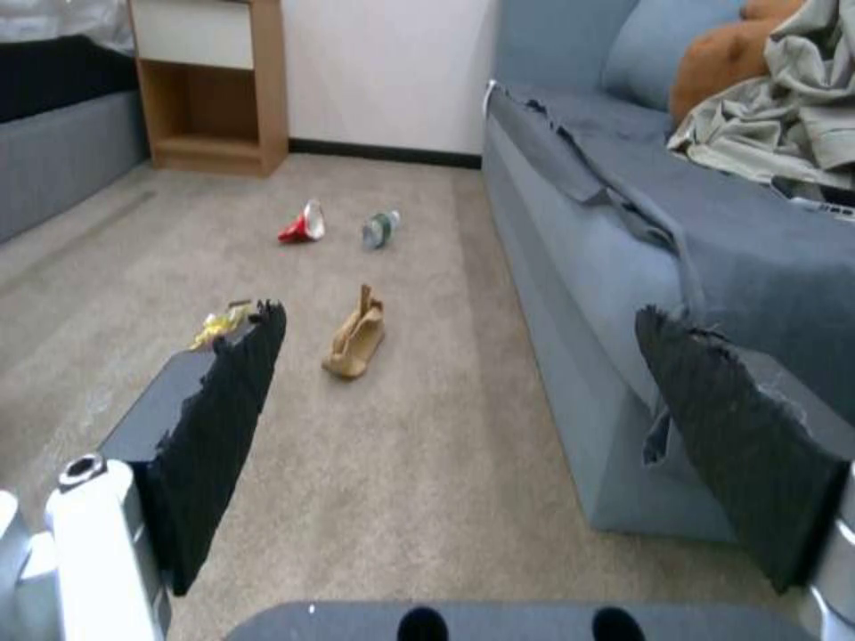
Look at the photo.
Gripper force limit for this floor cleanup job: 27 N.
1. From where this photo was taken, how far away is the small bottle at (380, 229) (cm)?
114.4
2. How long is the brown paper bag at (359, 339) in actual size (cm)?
15.0
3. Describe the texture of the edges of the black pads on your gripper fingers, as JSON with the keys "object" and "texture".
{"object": "black gripper pads", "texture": "ragged and frayed"}
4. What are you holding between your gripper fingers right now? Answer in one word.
Nothing
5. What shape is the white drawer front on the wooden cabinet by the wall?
The drawer front is rectangular.
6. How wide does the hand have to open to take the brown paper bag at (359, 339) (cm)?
7.5
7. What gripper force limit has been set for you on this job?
27 N
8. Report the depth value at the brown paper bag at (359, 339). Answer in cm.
78.1
